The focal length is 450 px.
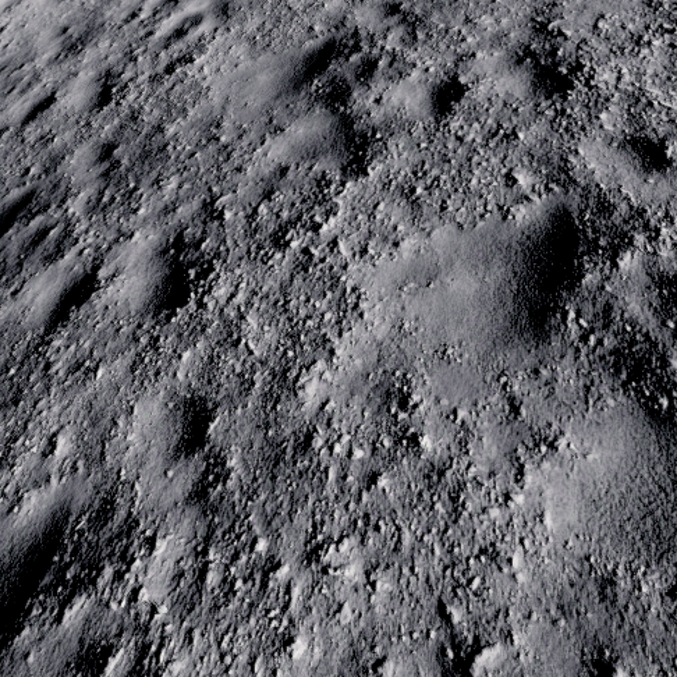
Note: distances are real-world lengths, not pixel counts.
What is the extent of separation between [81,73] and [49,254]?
379 centimetres

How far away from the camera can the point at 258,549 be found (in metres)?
2.69

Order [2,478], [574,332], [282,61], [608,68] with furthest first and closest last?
1. [282,61]
2. [608,68]
3. [2,478]
4. [574,332]

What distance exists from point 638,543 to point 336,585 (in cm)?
156

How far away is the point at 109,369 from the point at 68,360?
45cm

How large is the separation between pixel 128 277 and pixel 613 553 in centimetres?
417

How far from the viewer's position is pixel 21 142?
20.2 feet

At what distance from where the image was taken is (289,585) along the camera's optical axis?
8.38 feet

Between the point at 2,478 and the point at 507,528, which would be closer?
the point at 507,528

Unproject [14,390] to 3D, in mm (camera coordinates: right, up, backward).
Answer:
(-2598, -402, -3851)

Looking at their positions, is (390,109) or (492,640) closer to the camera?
(492,640)

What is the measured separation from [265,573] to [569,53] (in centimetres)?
534

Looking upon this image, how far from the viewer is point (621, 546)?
7.22 ft

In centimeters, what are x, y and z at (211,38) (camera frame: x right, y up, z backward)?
(-183, 438, -635)

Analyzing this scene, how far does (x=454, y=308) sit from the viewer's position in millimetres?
3140

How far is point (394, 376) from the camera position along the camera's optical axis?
9.85 ft

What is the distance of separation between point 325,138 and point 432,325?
102 inches

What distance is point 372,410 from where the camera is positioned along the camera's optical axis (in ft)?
9.60

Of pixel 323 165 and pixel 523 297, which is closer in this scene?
pixel 523 297

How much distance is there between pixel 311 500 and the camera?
108 inches

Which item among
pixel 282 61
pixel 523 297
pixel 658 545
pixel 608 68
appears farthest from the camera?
pixel 282 61

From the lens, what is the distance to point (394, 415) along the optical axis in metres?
2.87

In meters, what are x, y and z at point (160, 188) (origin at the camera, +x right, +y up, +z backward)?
(-1.87, 1.61, -4.81)
